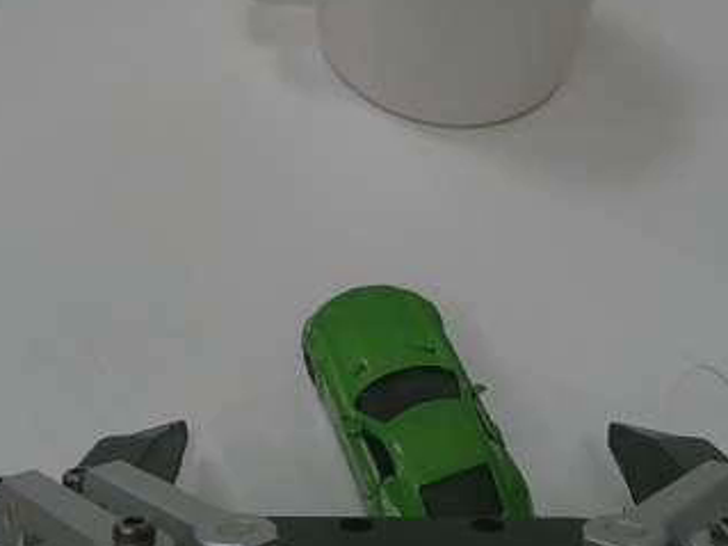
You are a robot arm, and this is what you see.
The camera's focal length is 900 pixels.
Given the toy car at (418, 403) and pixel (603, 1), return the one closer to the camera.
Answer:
toy car at (418, 403)
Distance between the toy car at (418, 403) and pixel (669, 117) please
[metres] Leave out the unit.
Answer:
0.160
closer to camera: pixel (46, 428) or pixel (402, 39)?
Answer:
pixel (46, 428)
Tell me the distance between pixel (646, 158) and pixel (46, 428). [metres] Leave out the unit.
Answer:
0.208
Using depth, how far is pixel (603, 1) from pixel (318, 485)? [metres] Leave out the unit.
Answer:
0.226
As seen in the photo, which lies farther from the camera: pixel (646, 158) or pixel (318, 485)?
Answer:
pixel (646, 158)
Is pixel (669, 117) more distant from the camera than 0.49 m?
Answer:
no
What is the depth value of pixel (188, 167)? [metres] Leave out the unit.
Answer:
0.279
